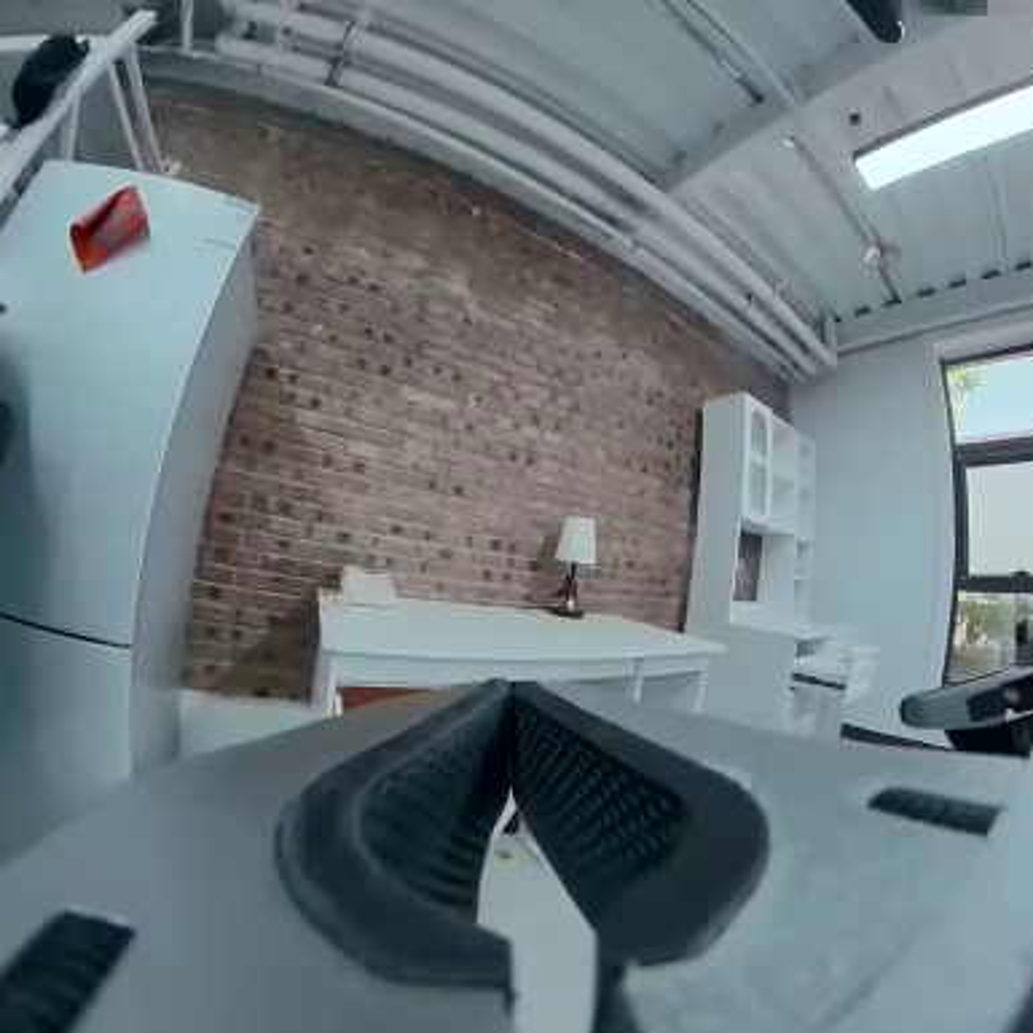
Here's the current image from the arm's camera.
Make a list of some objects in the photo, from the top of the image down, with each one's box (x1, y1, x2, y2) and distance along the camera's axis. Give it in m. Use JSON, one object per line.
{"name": "white bookcase", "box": [687, 394, 824, 730], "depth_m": 1.903}
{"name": "white table lamp", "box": [550, 515, 596, 617], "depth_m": 1.483}
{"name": "white desk", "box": [314, 590, 724, 714], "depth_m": 0.803}

